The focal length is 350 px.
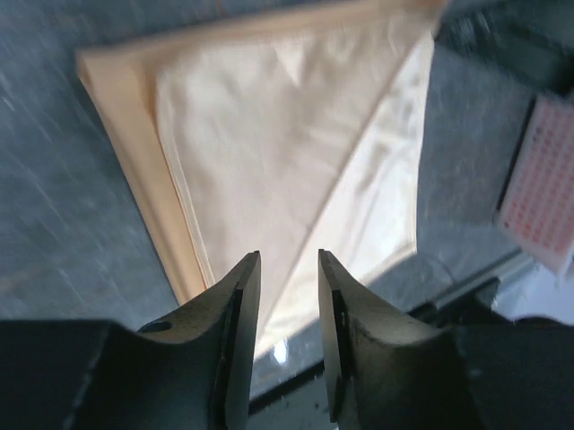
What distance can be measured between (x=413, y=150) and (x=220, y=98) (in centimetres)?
18.9

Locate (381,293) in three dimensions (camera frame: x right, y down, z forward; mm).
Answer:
(96, 82, 376)

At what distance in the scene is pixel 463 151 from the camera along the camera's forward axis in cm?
36.4

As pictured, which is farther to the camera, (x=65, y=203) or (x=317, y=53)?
(x=317, y=53)

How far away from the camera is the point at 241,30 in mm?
189

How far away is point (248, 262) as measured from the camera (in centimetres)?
13.4

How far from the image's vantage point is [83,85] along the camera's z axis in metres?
0.159

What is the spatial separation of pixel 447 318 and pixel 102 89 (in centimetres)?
50.5

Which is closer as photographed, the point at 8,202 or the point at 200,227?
the point at 8,202

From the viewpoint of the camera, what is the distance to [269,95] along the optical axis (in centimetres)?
21.3

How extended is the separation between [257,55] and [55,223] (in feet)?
0.455

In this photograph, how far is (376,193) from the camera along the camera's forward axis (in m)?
0.303

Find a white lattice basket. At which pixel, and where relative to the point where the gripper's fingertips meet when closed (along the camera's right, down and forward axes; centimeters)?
(538,193), offset (30.4, -4.8, 27.8)

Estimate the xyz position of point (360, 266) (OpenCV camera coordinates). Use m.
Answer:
(0.064, 0.047, 0.332)

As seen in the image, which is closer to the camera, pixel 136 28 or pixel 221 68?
pixel 136 28

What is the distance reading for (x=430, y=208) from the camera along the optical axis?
368 millimetres

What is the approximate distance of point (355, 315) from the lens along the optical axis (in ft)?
0.275

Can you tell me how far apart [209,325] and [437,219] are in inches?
14.06
